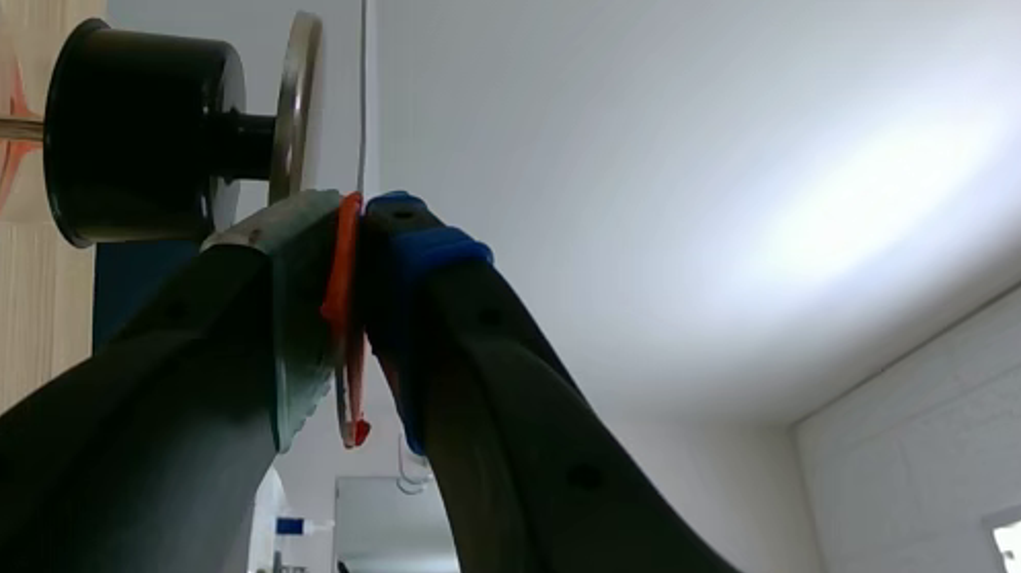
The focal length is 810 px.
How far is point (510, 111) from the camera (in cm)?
141.7
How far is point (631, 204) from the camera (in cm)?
165.4
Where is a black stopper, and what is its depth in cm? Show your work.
Position in the image: (136, 134)
Edge pixels: (180, 38), (188, 239)
Span in the image = √((188 - 180)² + (239 - 38)²) = 201 px
Real span ≈ 3.3 cm
Distance = focal length × real span / span in the image = 810 × 3.3 / 201 = 13.3 cm
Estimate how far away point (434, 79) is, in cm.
135.0
